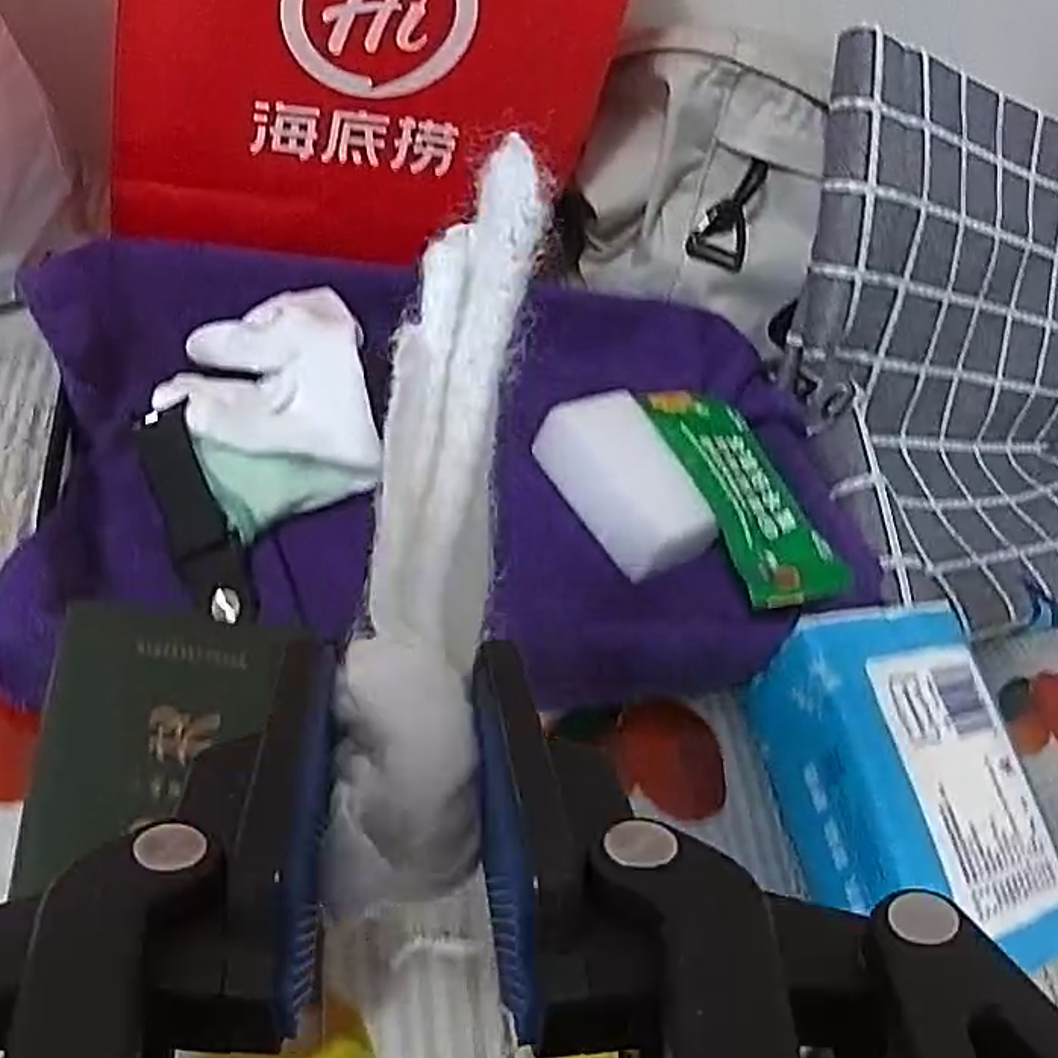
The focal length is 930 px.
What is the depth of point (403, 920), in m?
0.265
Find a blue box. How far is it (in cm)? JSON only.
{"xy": [910, 776], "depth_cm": 27.0}
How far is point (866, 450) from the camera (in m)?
0.411
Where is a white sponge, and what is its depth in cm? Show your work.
Location: (625, 478)
Edges: (567, 403), (679, 565)
Span in the image = sqrt((679 - 567)**2 + (565 - 403)**2) = 197 px
Real span ~ 8.6 cm
Distance from the camera = focal length * real span / span in the image = 930 * 8.6 / 197 = 40.6 cm
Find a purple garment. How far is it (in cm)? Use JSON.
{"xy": [625, 578], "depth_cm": 37.8}
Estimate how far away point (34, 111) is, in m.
0.388
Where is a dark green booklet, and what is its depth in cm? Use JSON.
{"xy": [149, 741], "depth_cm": 22.7}
